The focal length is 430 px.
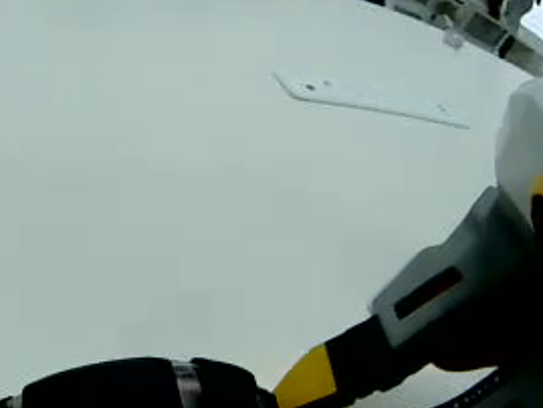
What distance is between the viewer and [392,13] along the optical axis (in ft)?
3.403

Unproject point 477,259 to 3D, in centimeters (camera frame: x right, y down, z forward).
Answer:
(7.6, 1.9, 14.3)

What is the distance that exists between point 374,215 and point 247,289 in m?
0.131

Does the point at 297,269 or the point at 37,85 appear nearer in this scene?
the point at 297,269

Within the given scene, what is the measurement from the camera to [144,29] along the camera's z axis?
1.408 feet

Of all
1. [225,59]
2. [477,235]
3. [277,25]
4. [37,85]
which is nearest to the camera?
[477,235]

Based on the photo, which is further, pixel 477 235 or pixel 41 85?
pixel 41 85

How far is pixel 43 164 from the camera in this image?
23.2 centimetres

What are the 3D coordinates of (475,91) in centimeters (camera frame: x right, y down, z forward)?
(39.8, -20.6, 73.0)

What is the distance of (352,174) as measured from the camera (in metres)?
0.339

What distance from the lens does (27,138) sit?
24.4 cm

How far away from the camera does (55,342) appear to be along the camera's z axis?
0.159 meters

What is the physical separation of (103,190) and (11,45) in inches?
8.77

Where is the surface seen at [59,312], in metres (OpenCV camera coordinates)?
(-0.093, 0.049, 0.170)

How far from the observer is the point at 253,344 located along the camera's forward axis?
7.76 inches

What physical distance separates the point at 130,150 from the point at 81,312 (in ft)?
0.413

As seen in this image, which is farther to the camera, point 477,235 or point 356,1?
point 356,1

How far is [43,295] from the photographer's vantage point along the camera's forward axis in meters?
0.172

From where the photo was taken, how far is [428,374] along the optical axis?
0.725 ft

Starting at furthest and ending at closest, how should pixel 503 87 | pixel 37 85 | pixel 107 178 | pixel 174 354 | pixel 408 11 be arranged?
1. pixel 408 11
2. pixel 503 87
3. pixel 37 85
4. pixel 107 178
5. pixel 174 354

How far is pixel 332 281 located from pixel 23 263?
169 millimetres

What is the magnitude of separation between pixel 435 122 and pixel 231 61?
0.870 feet

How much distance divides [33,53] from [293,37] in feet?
1.138
